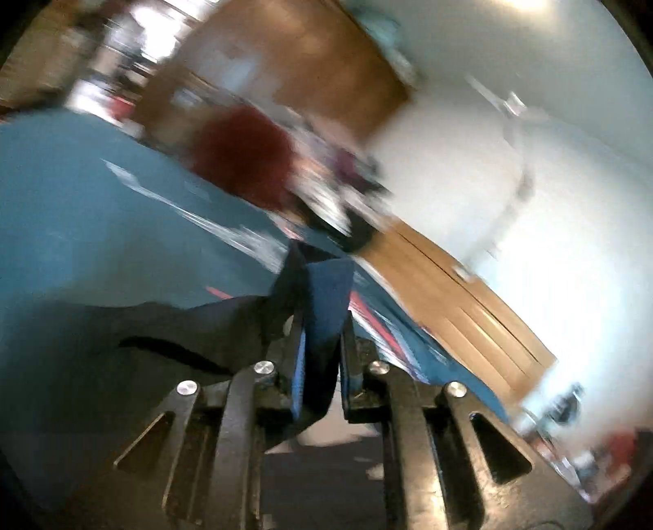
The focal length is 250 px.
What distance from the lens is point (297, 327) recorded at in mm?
95

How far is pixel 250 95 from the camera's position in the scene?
1423 mm

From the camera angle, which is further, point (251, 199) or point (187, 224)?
point (251, 199)

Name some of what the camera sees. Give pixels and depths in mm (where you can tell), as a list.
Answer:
- teal blanket [82,203]
- pale wall [509,171]: 1257 mm
- wooden panel [461,297]: 1236 mm

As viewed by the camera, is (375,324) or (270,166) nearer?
(375,324)

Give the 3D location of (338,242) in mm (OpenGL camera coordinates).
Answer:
(94, 119, -1545)

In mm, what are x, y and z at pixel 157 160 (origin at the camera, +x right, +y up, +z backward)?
(-582, 353, -689)

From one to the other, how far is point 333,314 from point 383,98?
8.089 ft

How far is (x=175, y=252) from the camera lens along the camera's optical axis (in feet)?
1.455

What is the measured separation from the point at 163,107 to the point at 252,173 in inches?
31.61

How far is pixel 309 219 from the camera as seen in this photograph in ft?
5.063

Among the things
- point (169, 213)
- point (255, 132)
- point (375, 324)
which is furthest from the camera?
point (255, 132)

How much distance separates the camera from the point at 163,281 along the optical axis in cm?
35.7

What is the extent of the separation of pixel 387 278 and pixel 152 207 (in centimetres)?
134.4

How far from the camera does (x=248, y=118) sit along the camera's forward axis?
112.3 cm

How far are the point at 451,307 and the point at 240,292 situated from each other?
115.5 cm

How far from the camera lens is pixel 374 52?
1.631 meters

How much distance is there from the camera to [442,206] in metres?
1.531
